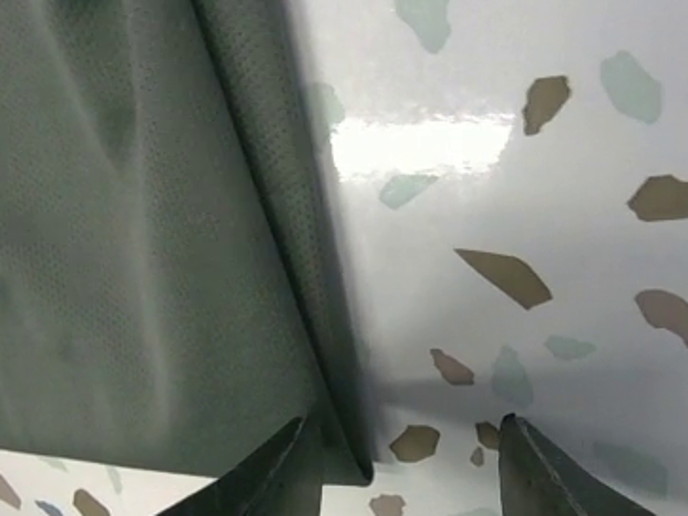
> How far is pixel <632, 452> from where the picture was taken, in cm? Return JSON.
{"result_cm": 13}
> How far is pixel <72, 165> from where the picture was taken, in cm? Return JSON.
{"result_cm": 16}
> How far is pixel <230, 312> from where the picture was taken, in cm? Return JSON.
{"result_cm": 15}
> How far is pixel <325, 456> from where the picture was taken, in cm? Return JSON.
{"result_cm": 16}
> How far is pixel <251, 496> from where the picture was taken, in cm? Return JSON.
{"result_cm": 10}
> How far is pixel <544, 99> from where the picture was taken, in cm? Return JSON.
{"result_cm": 12}
